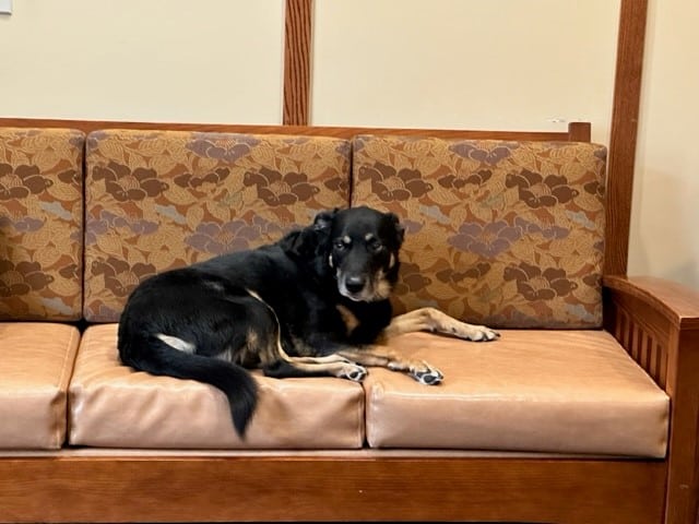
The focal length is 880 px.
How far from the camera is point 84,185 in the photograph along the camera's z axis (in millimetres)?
2699

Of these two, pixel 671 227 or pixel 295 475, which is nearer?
pixel 295 475

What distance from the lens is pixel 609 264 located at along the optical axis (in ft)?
10.3

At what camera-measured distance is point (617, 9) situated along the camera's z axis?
9.88 ft

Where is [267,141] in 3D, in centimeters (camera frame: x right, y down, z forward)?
(-26, -38, 275)

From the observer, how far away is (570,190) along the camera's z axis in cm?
277

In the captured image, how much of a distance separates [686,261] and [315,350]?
1553 millimetres

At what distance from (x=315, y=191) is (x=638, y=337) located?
106cm

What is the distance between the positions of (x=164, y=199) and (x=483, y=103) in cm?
115

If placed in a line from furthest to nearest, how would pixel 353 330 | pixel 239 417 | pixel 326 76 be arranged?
pixel 326 76, pixel 353 330, pixel 239 417

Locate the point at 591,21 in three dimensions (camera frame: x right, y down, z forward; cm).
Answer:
(83, -83, 302)

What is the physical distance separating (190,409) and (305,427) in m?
0.28

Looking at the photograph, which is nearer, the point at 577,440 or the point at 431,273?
the point at 577,440

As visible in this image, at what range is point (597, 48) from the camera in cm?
303

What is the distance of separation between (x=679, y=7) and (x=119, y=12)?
6.24 feet

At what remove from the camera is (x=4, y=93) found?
2.90 metres

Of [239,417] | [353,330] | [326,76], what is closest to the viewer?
[239,417]

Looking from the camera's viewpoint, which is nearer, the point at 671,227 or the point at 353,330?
the point at 353,330

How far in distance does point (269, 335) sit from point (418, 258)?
67 cm

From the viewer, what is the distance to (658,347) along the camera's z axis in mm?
2344

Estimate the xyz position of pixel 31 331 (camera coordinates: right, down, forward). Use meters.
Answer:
(-0.92, 0.20, 2.54)

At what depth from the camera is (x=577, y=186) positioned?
2775 millimetres

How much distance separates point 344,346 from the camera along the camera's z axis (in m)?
2.38
